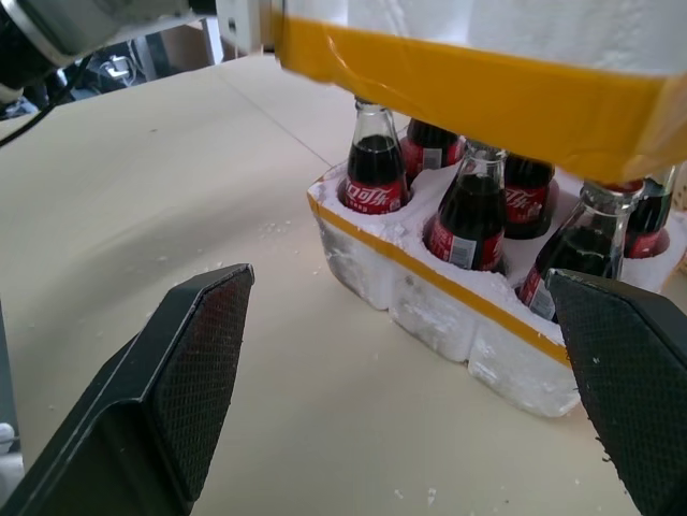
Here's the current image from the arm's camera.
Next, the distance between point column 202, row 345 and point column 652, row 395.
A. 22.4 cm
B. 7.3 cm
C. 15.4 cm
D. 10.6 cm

B

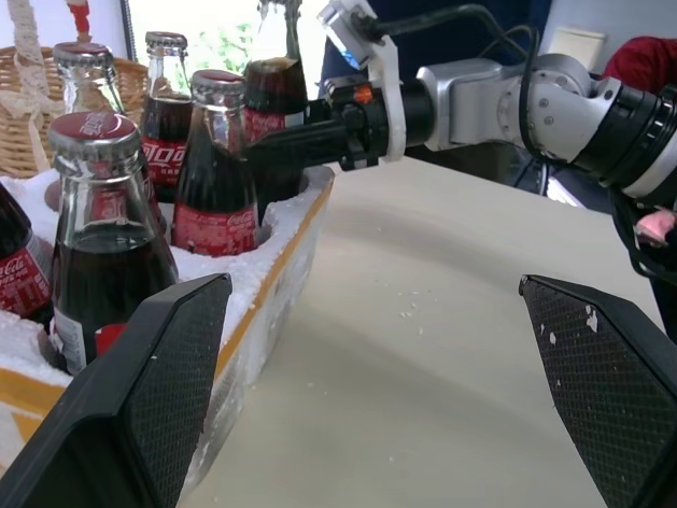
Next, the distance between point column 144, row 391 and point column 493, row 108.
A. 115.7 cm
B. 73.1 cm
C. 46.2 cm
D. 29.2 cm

D

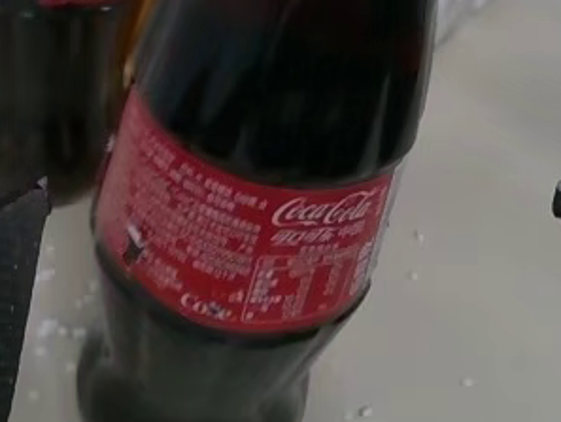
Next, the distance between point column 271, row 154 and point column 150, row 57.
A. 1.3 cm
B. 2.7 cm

B

